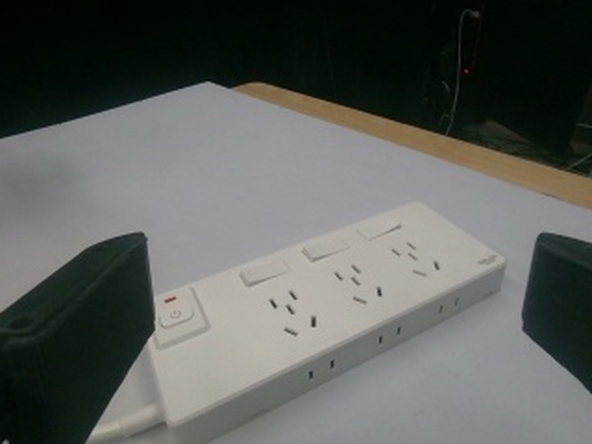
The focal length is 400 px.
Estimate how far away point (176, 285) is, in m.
0.282
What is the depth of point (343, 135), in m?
0.488
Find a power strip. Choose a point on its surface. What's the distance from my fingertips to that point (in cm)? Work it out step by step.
Where the fingertips would meet: pixel (323, 245), depth ≈ 11.2 cm
Power strip: pixel (269, 328), depth ≈ 21.8 cm
Ahead = object depth − fingertip depth = 21.8 − 11.2 = 10.6 cm
Right of the fingertips ≈ -2.1 cm
Down from the fingertips ≈ 5.1 cm
Straight-line distance = √(ahead² + right² + down²) = √(10.6² + (-2.1)² + 5.1²) = 11.9 cm
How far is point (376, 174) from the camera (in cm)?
40.4
